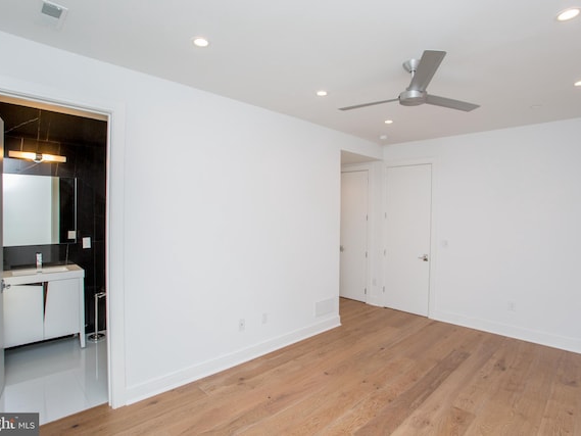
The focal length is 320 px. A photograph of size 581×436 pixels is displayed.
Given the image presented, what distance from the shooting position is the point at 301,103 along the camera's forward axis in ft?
10.6

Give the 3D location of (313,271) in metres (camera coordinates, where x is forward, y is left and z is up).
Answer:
(4.05, -0.30, -0.67)

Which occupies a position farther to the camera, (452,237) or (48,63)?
(452,237)

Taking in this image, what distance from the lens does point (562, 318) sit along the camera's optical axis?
12.1ft

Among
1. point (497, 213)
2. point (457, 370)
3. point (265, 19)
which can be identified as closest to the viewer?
point (265, 19)

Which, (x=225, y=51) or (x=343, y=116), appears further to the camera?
(x=343, y=116)

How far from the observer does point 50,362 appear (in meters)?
3.23

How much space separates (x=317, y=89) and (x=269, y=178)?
108cm

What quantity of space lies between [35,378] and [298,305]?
2611 mm

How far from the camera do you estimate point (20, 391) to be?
8.79 ft

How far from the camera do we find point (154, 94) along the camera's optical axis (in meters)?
2.65

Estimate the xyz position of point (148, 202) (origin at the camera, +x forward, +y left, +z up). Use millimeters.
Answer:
(2625, 1158, 125)

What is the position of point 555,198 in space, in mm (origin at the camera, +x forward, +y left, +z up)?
(3707, -3118, 227)

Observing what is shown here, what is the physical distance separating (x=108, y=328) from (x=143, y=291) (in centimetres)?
35

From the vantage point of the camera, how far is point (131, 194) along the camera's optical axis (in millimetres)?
2536

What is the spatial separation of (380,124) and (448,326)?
114 inches

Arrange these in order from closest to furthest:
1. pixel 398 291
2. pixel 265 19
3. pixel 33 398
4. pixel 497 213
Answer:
pixel 265 19
pixel 33 398
pixel 497 213
pixel 398 291

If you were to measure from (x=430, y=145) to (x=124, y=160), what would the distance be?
13.4 ft

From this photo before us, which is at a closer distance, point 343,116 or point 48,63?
point 48,63

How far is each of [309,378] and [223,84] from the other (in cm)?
276

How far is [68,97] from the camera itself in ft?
7.33

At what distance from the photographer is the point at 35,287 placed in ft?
11.4

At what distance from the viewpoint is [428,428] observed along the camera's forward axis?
2.27 metres
